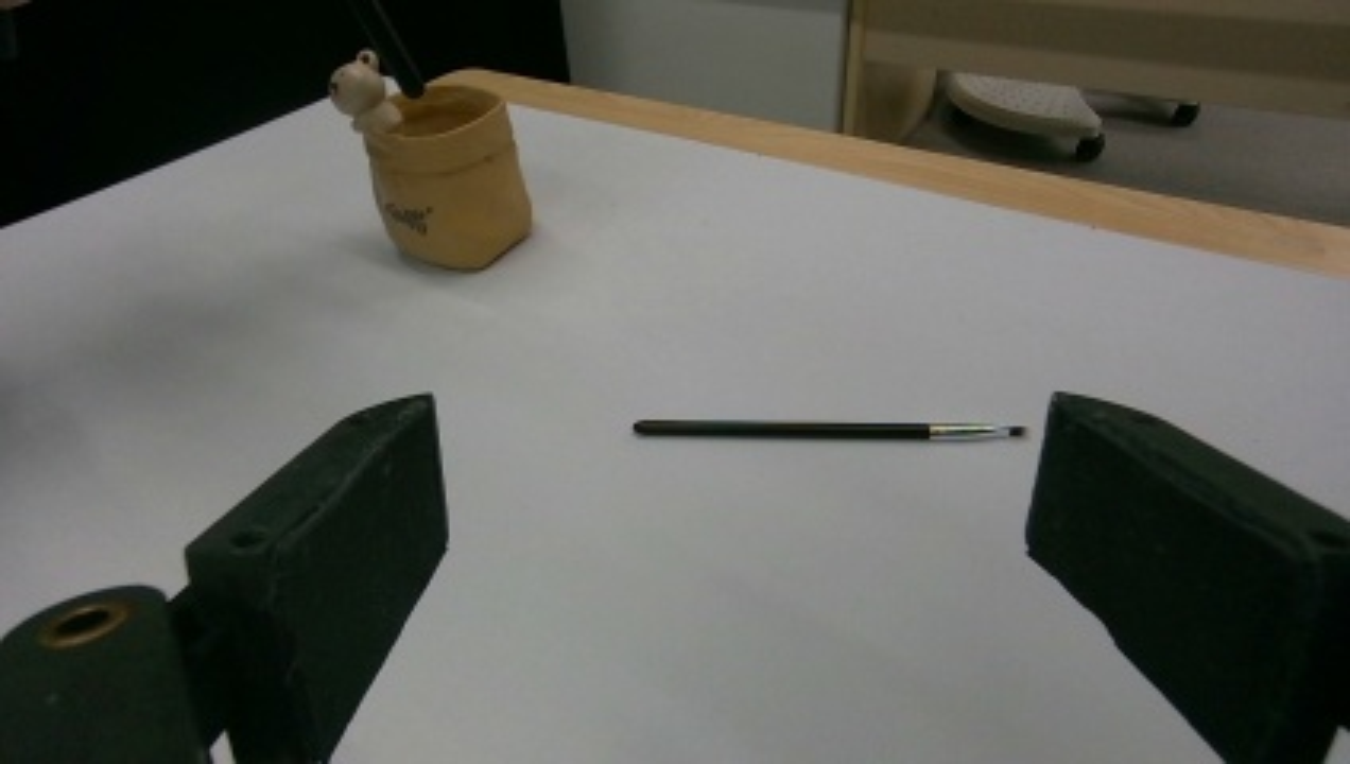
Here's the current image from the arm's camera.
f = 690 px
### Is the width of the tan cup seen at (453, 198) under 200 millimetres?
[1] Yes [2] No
1

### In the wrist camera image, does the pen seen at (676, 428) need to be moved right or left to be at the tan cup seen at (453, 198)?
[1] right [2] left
2

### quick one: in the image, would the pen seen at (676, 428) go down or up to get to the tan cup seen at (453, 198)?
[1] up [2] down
1

